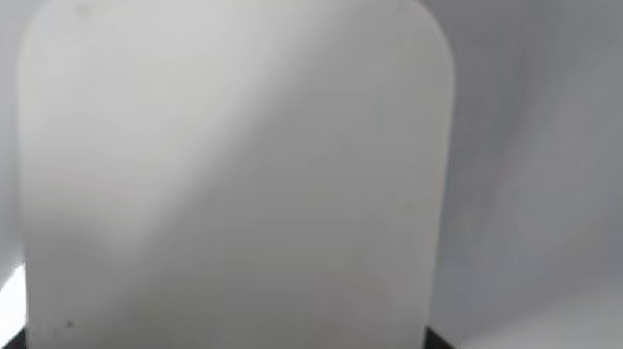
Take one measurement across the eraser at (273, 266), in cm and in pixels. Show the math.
Physical size ≈ 6.3 cm
Edges: (26, 266), (434, 266)
Size in the image = 434 - 26 = 408 px
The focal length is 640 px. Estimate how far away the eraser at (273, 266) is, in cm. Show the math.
Distance = focal length × physical size / size in the image = 640 × 6.3 / 408 = 9.9 cm
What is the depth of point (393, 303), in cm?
10.2
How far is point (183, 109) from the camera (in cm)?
9.5
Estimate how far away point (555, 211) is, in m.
0.128
